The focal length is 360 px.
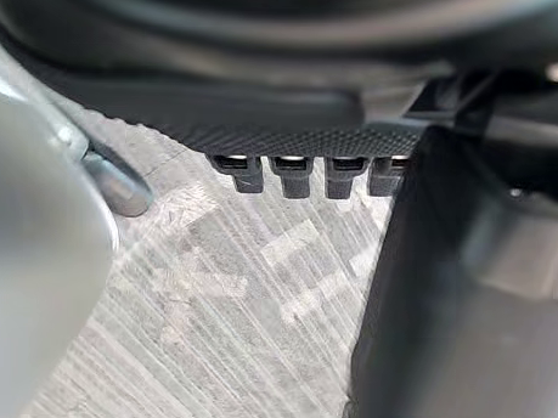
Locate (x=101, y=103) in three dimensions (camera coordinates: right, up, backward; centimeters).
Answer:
(-2.8, 1.6, -6.5)

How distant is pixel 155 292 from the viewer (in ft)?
1.961

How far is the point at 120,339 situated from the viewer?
594 mm

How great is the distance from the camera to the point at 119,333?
23.33 inches

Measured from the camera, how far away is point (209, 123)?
65mm

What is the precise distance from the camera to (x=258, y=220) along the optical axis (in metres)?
0.622

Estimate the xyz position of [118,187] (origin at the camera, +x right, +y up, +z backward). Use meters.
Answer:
(-0.226, 0.027, -0.553)

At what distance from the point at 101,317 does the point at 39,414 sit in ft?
0.615

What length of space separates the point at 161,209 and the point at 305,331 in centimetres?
33.8

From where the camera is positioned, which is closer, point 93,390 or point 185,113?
point 185,113

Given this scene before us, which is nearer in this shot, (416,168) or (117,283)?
(416,168)

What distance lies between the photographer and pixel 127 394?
606 mm

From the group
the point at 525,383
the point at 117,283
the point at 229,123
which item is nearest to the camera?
the point at 525,383

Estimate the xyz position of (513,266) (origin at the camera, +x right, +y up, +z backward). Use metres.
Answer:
(0.028, -0.007, -0.040)

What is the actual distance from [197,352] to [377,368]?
2.074ft

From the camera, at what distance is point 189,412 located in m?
0.635

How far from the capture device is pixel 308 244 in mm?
650

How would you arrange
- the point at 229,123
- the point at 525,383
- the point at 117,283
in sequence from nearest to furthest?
the point at 525,383 < the point at 229,123 < the point at 117,283

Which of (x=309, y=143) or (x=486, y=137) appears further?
(x=309, y=143)

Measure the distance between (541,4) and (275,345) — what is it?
26.91 inches

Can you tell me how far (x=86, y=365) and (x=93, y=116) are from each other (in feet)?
1.244

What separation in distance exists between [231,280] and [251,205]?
132 mm

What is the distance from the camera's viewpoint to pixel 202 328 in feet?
2.046
